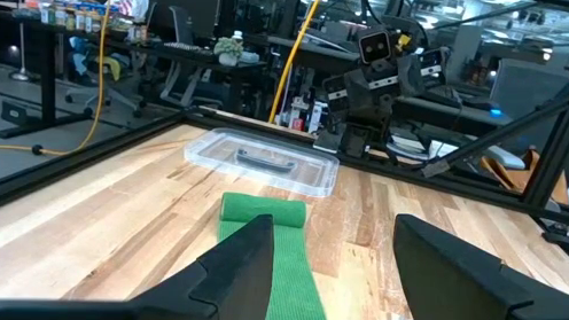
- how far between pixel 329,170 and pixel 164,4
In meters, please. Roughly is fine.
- About 3.4 meters.
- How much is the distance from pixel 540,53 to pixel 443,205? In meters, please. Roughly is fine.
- About 3.4 meters apart.
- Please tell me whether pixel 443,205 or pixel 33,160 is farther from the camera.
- Farther: pixel 33,160
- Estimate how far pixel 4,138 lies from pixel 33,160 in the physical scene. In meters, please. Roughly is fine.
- Somewhere around 0.4 meters.
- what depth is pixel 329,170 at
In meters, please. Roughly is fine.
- 0.7 meters, roughly.
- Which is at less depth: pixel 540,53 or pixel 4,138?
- Pixel 4,138, it seems.
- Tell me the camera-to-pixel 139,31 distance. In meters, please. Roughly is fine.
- Close to 2.3 meters.
